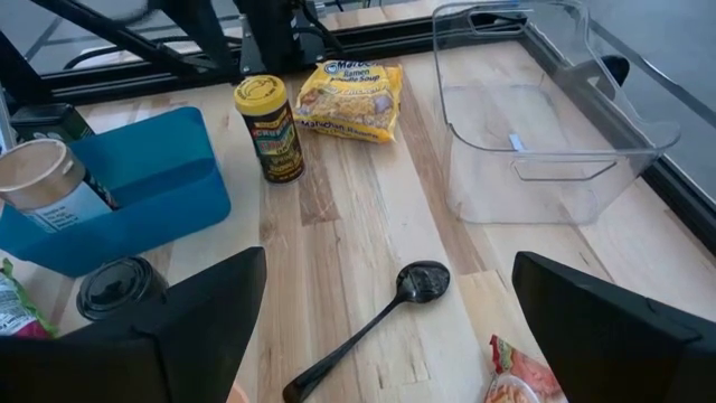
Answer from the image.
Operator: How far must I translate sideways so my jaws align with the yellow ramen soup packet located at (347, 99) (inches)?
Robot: left 1.0 in
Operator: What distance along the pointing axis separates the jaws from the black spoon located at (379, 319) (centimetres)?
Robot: approx. 15.0 cm
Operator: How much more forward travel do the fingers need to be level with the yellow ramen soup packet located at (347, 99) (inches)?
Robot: approx. 13.8 in
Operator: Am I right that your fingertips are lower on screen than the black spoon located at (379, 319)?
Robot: no
